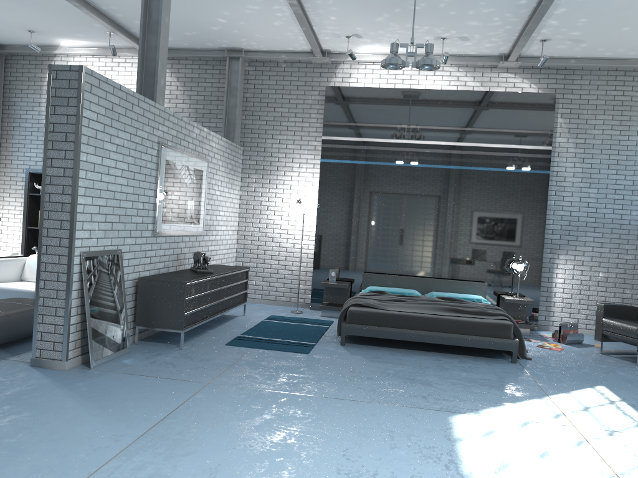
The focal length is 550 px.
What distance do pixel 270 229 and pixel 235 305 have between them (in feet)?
6.35

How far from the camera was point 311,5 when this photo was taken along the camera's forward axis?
674cm

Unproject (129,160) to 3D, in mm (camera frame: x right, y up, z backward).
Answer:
(-1831, 761, -5331)

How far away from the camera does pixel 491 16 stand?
21.9ft

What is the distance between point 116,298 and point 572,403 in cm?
412

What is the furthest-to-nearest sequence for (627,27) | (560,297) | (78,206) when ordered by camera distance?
(560,297)
(627,27)
(78,206)

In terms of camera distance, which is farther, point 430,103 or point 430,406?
point 430,103

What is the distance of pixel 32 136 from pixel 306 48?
16.4 feet

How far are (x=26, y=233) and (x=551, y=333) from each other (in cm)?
827

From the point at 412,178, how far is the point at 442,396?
4.43m

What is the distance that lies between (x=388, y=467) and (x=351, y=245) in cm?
554

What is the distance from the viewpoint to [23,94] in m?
9.51

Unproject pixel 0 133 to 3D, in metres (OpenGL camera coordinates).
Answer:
(-5.52, 1.83, -9.59)

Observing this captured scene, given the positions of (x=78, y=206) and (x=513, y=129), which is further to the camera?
(x=513, y=129)

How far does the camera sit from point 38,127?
373 inches

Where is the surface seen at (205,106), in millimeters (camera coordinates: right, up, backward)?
(-1855, 2160, -9014)

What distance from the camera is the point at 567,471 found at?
128 inches

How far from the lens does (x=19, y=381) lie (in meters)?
4.17

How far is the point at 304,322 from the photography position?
24.5 ft

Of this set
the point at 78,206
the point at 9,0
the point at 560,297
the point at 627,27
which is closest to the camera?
the point at 78,206

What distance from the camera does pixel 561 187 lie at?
8.19 metres

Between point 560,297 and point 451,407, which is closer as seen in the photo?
point 451,407

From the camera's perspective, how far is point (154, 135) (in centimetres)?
582
